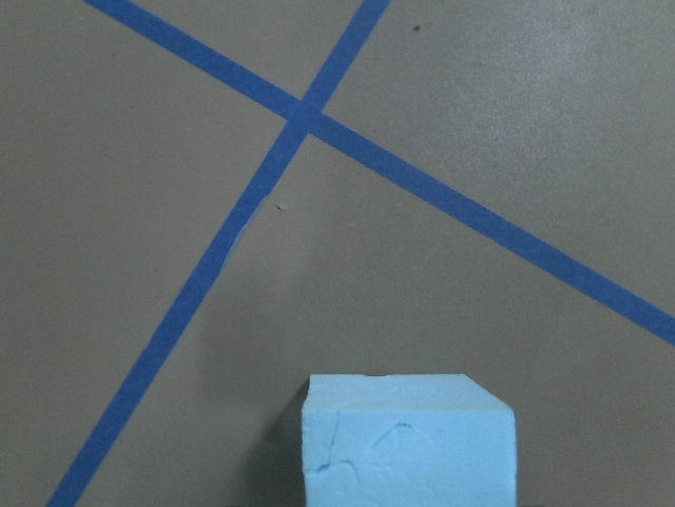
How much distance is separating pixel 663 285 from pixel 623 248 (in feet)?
0.072

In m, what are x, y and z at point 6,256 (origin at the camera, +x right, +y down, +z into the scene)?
(-0.136, 0.002, 0.200)

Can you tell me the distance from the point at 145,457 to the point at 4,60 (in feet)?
0.577

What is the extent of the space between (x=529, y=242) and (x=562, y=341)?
4.2cm

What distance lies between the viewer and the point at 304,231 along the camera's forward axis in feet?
0.654

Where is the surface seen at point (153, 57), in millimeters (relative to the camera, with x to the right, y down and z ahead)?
(-78, -82, 205)

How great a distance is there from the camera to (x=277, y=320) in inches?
7.76

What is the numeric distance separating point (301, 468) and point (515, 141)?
15.9cm

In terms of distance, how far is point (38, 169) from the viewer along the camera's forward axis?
20.2 cm

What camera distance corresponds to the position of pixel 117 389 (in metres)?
0.196

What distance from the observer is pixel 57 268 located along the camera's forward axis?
0.199 metres

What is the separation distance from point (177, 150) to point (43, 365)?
10.3 cm

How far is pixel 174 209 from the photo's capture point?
0.657 feet

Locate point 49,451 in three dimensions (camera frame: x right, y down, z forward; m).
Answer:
(-0.116, 0.080, 0.194)

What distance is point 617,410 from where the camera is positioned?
194 millimetres

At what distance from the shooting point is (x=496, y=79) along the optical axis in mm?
203

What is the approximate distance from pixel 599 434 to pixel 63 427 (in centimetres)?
21.4

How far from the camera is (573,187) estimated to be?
20.0 centimetres
